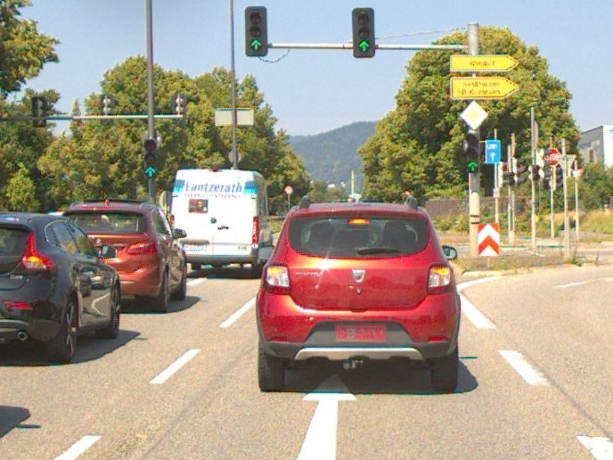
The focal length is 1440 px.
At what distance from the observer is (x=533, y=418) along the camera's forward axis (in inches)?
409

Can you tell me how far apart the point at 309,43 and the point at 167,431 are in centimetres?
3303

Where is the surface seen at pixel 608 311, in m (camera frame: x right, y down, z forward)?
(4.51, 1.16, 21.32)

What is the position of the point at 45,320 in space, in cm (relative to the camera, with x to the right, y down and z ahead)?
(-246, 82, 1384)

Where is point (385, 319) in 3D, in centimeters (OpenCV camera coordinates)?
(65, 69, 1170)

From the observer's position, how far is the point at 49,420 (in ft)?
34.7

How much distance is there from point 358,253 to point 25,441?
10.9 feet

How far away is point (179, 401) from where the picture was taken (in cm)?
1154

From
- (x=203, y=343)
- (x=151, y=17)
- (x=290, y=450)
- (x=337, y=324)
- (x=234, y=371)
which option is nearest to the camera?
(x=290, y=450)

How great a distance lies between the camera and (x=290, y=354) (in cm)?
1181

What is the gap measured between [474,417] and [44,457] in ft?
10.9

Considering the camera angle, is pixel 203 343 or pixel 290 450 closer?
pixel 290 450

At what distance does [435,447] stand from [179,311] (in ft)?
42.0

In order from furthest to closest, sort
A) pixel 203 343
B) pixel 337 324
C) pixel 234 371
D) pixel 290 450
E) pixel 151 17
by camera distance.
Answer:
pixel 151 17
pixel 203 343
pixel 234 371
pixel 337 324
pixel 290 450

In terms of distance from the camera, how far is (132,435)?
32.5ft

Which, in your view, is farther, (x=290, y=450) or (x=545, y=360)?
(x=545, y=360)

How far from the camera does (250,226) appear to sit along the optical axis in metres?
31.1

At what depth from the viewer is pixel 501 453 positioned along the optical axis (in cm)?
901

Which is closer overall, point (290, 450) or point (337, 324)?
point (290, 450)

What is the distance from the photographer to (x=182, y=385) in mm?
12590

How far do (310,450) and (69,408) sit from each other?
2.65m

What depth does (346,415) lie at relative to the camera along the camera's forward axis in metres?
10.8

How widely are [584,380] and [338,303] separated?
2.59m
